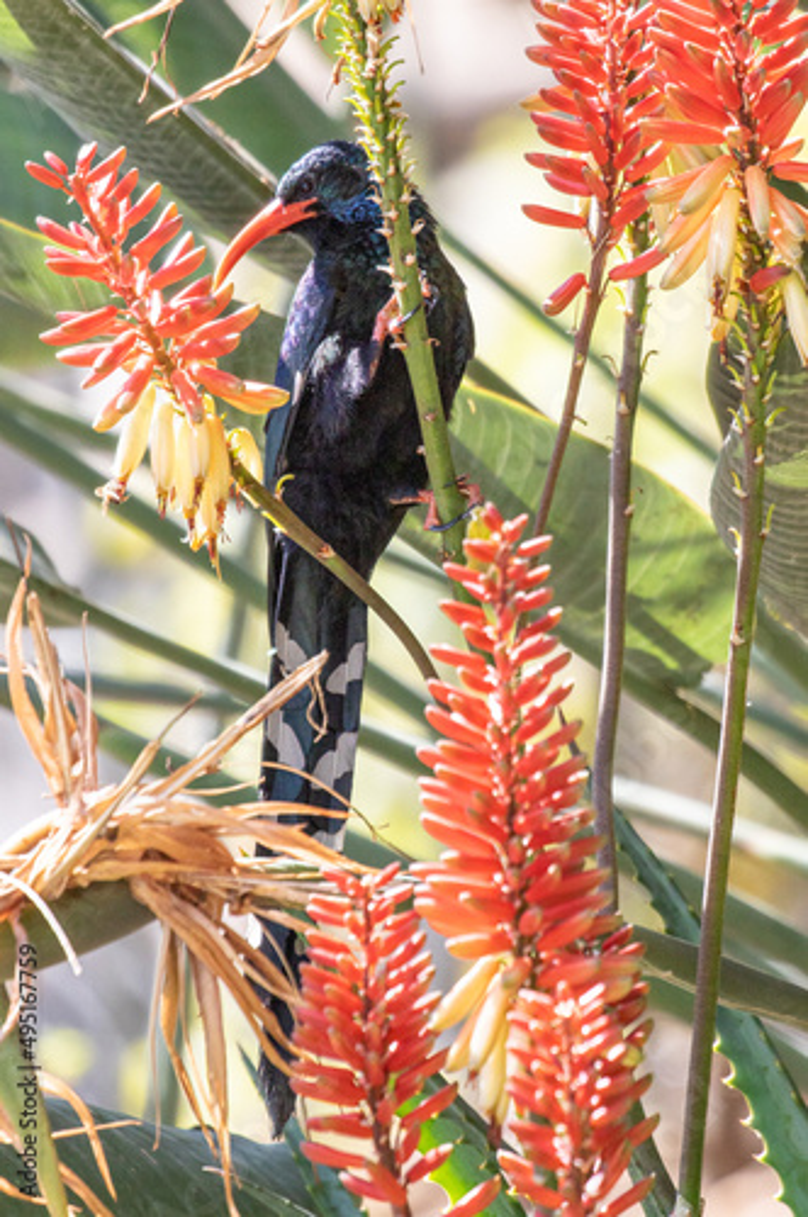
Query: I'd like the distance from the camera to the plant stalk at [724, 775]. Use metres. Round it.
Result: 0.80 metres
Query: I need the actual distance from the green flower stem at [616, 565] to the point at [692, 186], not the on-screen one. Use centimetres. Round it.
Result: 13 centimetres
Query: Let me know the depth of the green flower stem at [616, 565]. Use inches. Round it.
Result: 33 inches
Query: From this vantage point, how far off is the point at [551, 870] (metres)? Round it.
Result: 0.68 metres
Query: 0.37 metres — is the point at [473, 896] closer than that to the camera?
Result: No
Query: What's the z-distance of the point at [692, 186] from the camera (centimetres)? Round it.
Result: 79 centimetres
